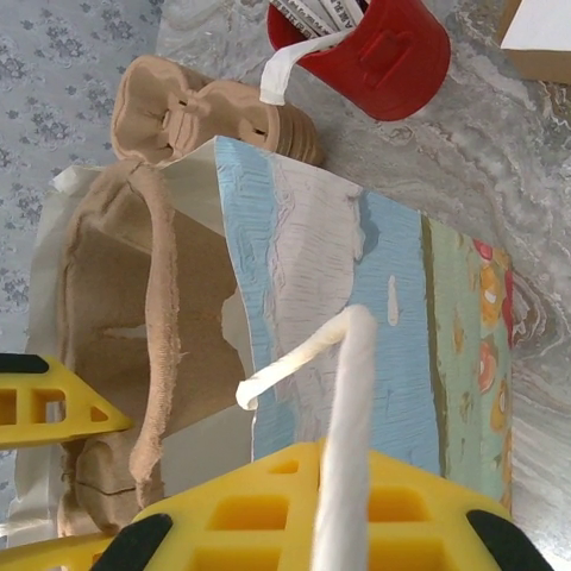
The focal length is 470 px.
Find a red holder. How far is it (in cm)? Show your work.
Position in the image: (389, 66)
Edge pixels: (346, 96), (436, 20)
Size in pixels = sqrt((436 - 346)^2 + (96 - 20)^2) = 118 px
Physical size ≈ 8.8 cm
Depth = focal length * physical size / size in pixels = 470 * 8.8 / 118 = 35.1 cm
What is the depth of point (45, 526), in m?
0.167
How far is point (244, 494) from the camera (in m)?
0.071
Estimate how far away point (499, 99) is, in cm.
34.7
